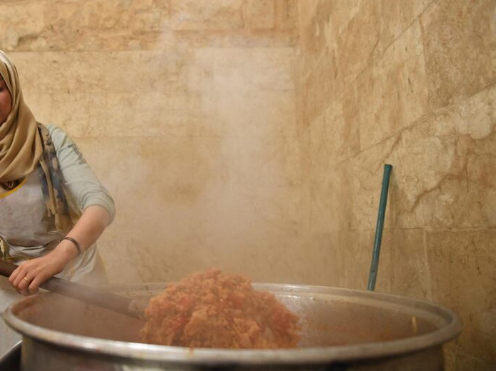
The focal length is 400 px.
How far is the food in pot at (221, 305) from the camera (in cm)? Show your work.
Edges: (144, 313), (297, 316)
True size ≈ 33.6 cm
Apparent size = sqrt((297 - 144)^2 + (316 - 313)^2) = 153 px
Depth = focal length * true size / apparent size = 400 * 33.6 / 153 = 87.8 cm
